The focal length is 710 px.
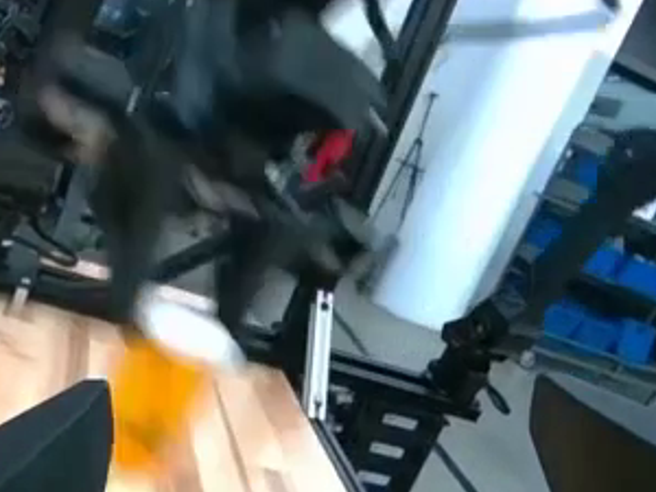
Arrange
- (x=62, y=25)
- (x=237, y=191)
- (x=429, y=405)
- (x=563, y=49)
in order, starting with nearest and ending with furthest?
(x=237, y=191) < (x=62, y=25) < (x=429, y=405) < (x=563, y=49)

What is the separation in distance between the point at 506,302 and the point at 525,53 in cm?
411.2

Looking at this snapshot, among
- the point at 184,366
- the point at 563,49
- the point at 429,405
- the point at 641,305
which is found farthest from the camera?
the point at 641,305

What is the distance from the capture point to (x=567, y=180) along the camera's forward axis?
5529 millimetres

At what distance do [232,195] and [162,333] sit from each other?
76 millimetres

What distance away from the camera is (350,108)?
1.034ft

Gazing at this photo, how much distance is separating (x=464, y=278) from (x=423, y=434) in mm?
4183

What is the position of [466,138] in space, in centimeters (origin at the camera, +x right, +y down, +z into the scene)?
(89.8, -70.0, 483.8)

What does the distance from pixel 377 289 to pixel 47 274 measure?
4.43 metres

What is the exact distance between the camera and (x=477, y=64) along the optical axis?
475.0 centimetres

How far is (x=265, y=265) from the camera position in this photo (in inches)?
13.12

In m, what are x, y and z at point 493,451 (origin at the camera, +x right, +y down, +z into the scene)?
(0.830, 1.048, 3.652)

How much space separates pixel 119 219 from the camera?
0.30 meters

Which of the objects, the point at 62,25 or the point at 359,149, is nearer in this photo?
the point at 62,25

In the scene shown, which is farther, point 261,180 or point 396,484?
point 396,484

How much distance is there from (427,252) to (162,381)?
15.648ft

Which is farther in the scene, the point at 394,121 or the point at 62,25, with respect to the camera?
the point at 394,121

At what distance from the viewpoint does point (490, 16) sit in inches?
177.96

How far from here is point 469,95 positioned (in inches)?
188.51

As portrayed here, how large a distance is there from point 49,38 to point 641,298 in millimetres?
5563

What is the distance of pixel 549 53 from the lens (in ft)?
15.36

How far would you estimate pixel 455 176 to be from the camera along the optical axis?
16.027 feet

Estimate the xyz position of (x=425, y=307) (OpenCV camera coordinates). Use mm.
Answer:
(668, 435, 5064)
